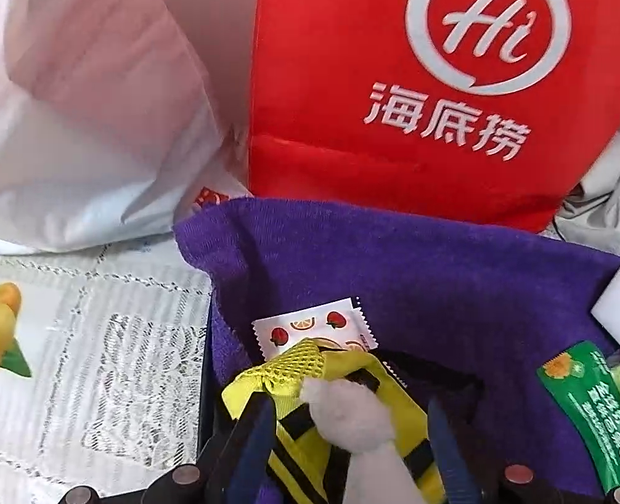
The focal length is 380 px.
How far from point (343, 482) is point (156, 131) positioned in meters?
0.19

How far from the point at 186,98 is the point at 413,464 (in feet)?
0.72

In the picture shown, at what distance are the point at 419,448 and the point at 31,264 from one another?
257 millimetres

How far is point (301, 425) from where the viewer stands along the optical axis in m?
0.14

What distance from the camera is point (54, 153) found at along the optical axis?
5.38 inches

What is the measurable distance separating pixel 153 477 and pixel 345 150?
20.5 centimetres

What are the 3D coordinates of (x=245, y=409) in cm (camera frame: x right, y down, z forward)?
(-1.9, 4.4, 9.9)

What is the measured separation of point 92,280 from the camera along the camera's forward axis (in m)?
0.20

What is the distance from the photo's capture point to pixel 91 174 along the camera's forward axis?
163 millimetres

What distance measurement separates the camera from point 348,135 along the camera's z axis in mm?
214

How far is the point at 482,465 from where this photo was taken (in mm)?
69

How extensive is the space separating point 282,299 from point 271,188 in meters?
0.08

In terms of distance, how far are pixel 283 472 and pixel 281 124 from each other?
182 mm

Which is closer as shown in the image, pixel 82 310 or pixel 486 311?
pixel 82 310

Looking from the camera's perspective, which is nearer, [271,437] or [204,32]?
[271,437]

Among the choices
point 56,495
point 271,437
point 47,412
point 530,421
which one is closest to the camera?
point 271,437

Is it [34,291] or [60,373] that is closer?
[60,373]

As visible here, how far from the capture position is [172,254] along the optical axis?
223 mm

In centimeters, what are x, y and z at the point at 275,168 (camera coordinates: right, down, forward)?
(-2.3, -5.4, 24.1)

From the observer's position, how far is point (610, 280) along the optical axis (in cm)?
23.3

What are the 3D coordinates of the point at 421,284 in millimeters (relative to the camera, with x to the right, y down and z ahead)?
(69, 19, 225)

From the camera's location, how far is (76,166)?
15.3cm

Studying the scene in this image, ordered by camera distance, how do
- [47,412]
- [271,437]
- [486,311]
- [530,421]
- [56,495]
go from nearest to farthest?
[271,437], [56,495], [47,412], [530,421], [486,311]
